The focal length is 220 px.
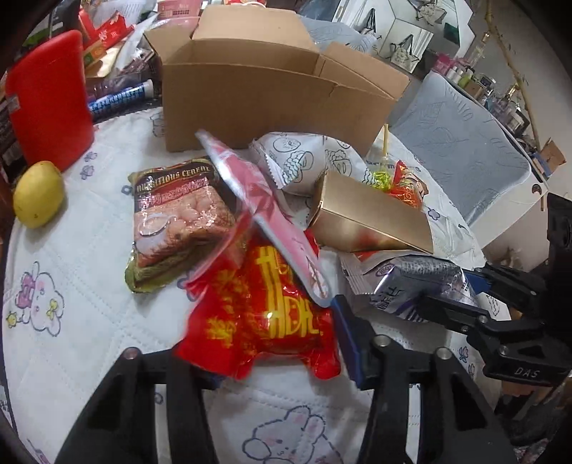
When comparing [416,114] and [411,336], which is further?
[416,114]

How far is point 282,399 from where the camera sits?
0.328 feet

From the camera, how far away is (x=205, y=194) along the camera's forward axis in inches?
4.62

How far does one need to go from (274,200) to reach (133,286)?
0.100 m

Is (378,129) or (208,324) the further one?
(378,129)

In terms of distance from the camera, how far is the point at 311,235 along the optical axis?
0.490 ft

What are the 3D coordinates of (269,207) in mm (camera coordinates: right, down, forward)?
(-10, -21, 130)

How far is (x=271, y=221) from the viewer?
0.123 meters

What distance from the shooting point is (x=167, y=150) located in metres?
0.174

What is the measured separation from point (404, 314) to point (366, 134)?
19.7 centimetres

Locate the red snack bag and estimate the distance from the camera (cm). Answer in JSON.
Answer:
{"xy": [261, 307], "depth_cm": 9.6}

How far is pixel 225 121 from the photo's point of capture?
0.547 feet

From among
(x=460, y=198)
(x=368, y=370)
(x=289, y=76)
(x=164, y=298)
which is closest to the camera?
(x=368, y=370)

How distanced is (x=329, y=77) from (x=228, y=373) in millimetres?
401

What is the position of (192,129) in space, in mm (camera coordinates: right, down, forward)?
(-82, -100, 164)

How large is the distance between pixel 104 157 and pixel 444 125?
2.567 feet

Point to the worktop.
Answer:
(71, 271)

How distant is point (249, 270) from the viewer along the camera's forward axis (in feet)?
0.348

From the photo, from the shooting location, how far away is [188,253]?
0.373 feet
